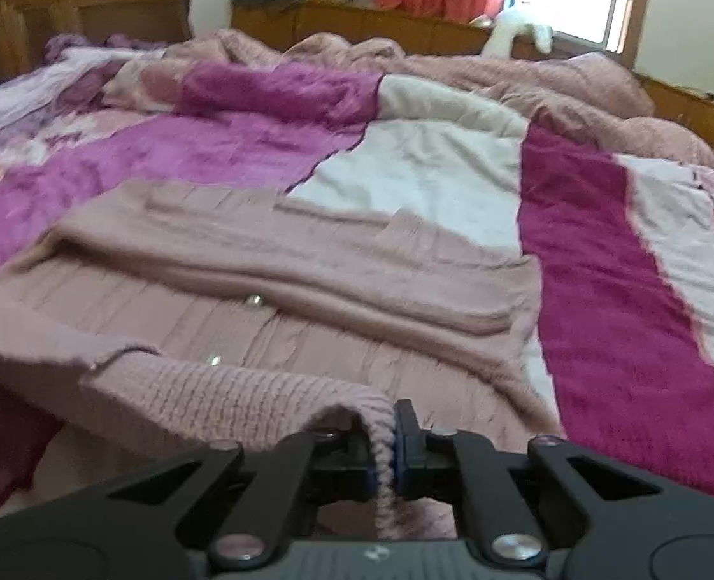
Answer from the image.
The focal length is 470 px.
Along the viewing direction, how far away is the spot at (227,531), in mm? Approximately 59 millimetres.
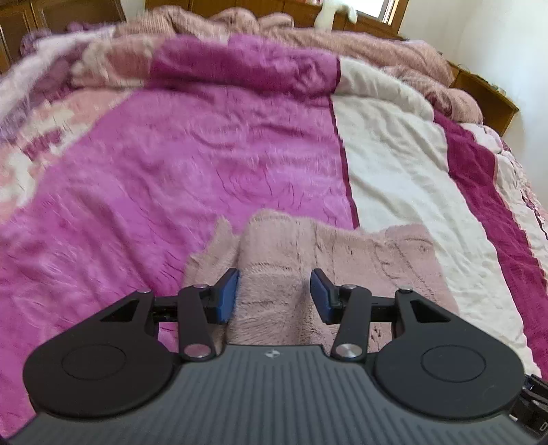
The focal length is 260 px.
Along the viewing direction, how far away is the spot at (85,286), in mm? Approximately 163 millimetres.
